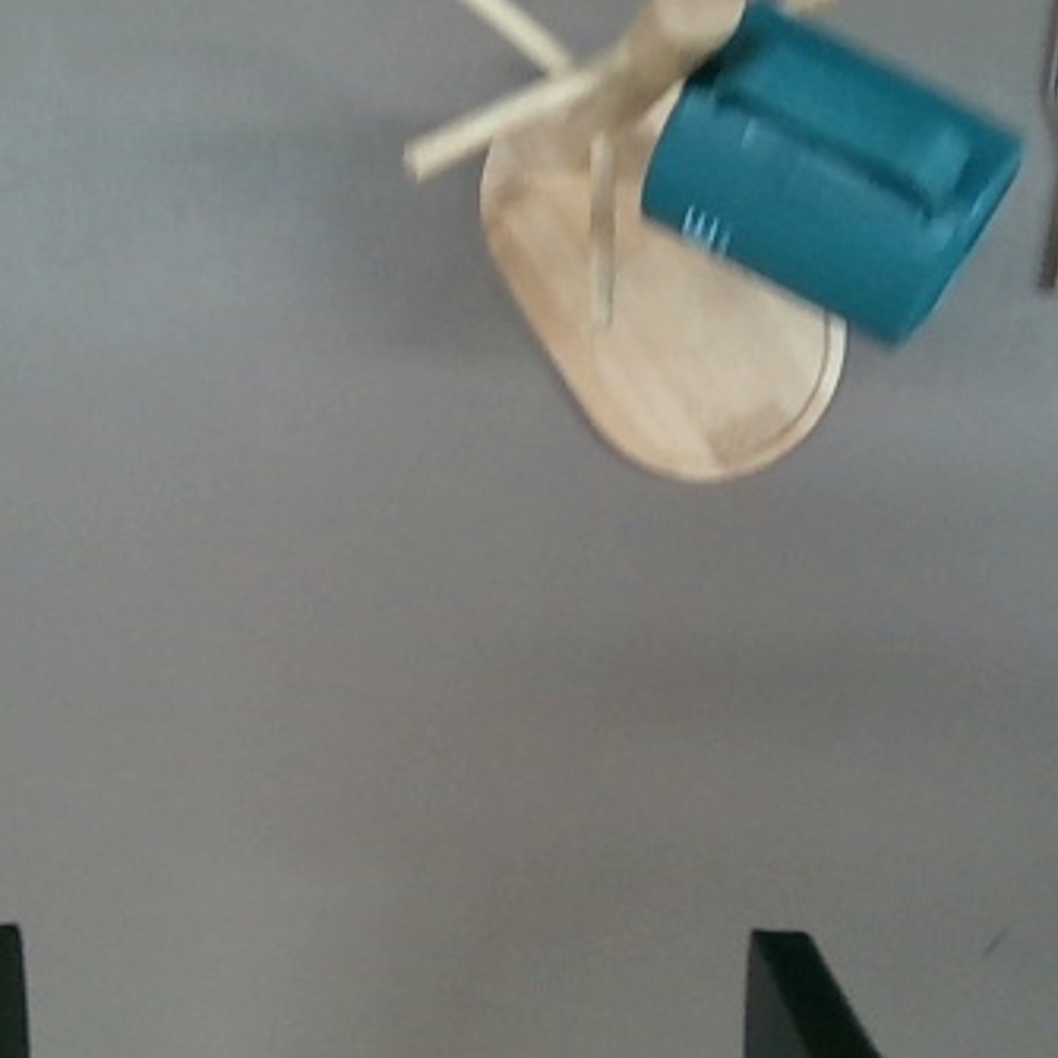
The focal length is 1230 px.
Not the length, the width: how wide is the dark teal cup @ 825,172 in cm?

9.8 centimetres.

